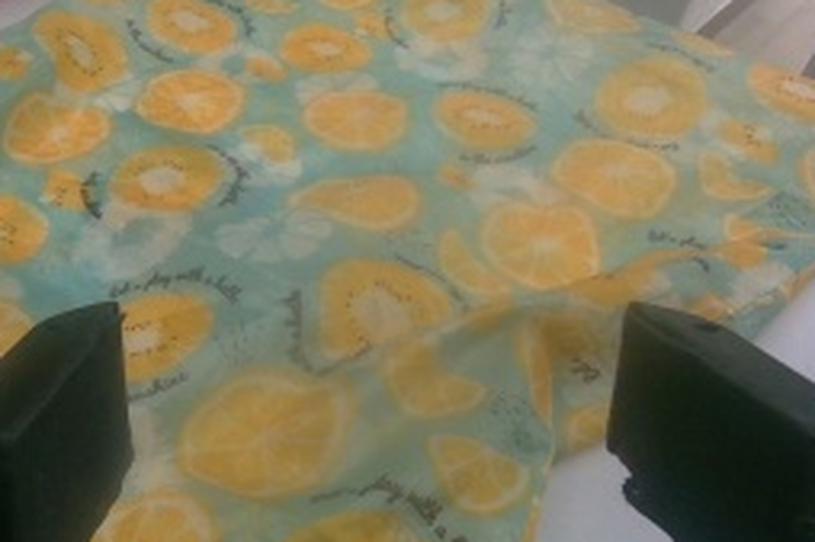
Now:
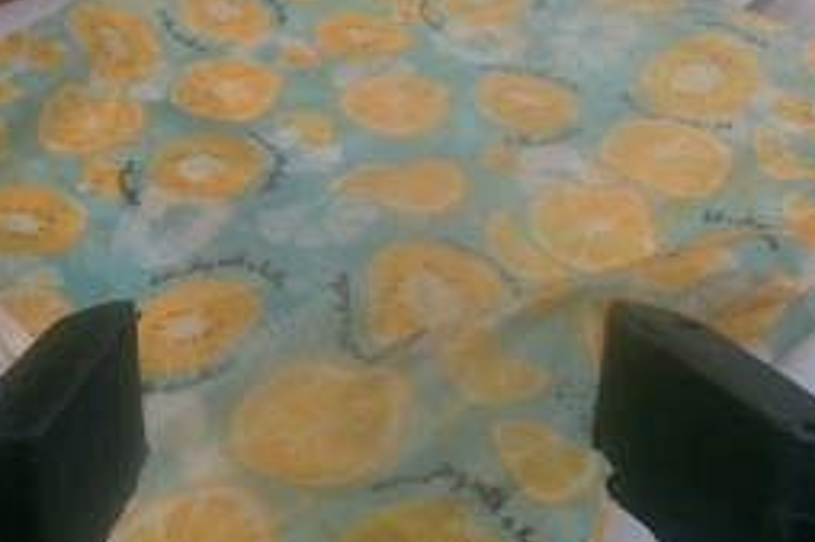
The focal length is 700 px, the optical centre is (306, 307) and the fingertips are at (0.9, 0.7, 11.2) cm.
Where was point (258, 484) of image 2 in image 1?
[205, 495]
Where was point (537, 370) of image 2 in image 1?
[475, 386]
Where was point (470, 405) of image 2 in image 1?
[409, 419]
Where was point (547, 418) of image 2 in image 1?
[481, 432]
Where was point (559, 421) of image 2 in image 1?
[494, 435]
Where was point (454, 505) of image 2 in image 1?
[388, 516]
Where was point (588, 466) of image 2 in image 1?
[521, 478]
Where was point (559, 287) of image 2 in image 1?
[500, 305]
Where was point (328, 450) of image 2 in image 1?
[273, 462]
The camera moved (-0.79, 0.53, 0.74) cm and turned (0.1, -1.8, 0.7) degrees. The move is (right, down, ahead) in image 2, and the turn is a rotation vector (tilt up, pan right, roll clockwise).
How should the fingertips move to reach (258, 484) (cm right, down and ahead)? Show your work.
Same point in image 1: (205, 495)
Lens distortion: small
Corrected for the turn = (205, 495) rotated by (-0.1, 1.8, -0.7) degrees = (230, 497)
Disparity in x = 230 - 258 = -28 px
Pixels from centre = 230 - 306 = -76 px
Depth = (focal length * move right - pixels from centre * move ahead) / disparity = (700 * (-0.79) - (-76) * 0.74) / (-28) = (-553 - (-56.24)) / (-28) = -496.76 / (-28) = 17.7 cm
Right of the camera = (x - centre x) * depth / focal length = (258 - 306) * 17.7 / 700 = -1.2 cm
Down from the camera = (y - centre y) * depth / focal length = (484 - 307) * 17.7 / 700 = 4.5 cm
From the fingertips = (right, down, depth) - fingertips = (-1.2, 4.5, 17.7) - (0.9, 0.7, 11.2) = (-2.1, 3.8, 6.5) cm
Between the fingers? no
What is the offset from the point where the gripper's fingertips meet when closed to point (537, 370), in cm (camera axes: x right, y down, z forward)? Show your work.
Same point in image 1: (475, 386)
Lens distortion: small
Corrected for the turn = (475, 386) rotated by (-0.1, 1.8, -0.7) degrees = (499, 386)
Disparity in x = 499 - 537 = -38 px
Pixels from centre = 499 - 306 = 193 px
Depth = (focal length * move right - pixels from centre * move ahead) / disparity = (700 * (-0.79) - 193 * 0.74) / (-38) = (-553 - 142.82) / (-38) = -695.82 / (-38) = 18.3 cm
Right of the camera = (x - centre x) * depth / focal length = (537 - 306) * 18.3 / 700 = 6.0 cm
Down from the camera = (y - centre y) * depth / focal length = (370 - 307) * 18.3 / 700 = 1.6 cm
From the fingertips = (right, down, depth) - fingertips = (6.0, 1.6, 18.3) - (0.9, 0.7, 11.2) = (5.1, 0.9, 7.1) cm
Between the fingers? no
